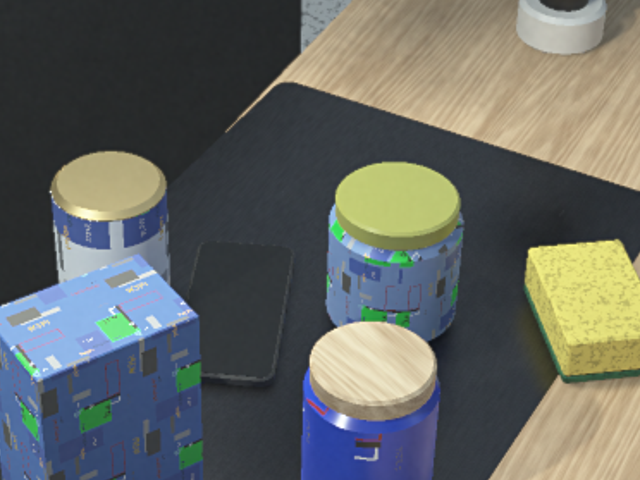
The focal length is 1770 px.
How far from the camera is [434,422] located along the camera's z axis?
3.284ft

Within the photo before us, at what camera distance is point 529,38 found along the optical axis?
1482 mm

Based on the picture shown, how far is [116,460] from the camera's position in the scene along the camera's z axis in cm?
96.7

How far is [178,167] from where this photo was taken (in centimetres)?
212.2

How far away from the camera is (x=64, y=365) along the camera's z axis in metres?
0.909

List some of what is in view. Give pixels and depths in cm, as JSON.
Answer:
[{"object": "box", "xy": [98, 420], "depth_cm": 94.2}, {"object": "jar", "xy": [394, 248], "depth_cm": 112.6}, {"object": "sponge", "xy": [594, 312], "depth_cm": 115.9}]

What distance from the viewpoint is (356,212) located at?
3.729 feet

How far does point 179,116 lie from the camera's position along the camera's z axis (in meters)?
2.086
